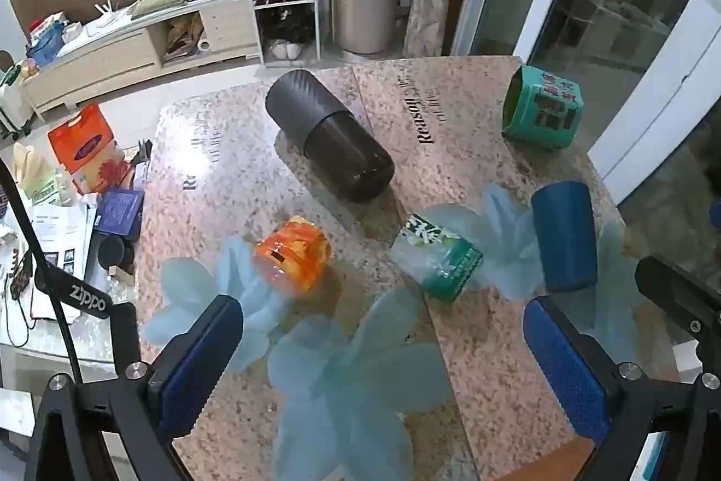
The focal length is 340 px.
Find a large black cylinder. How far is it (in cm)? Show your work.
Location: (330, 135)
Opposite edges: (305, 157), (353, 114)
Size in pixels = √((353 - 305)² + (157 - 114)²) = 64 px
Real size ≈ 7.1 cm
Depth = focal length · real size / size in pixels = 340 · 7.1 / 64 = 37.7 cm
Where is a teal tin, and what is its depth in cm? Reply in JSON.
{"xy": [543, 110], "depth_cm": 38.6}
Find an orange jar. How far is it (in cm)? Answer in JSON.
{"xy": [292, 258], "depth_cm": 28.1}
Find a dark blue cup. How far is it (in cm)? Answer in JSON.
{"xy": [563, 235], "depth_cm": 32.8}
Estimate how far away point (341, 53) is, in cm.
167.0
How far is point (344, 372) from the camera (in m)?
0.29
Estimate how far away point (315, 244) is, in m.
0.30
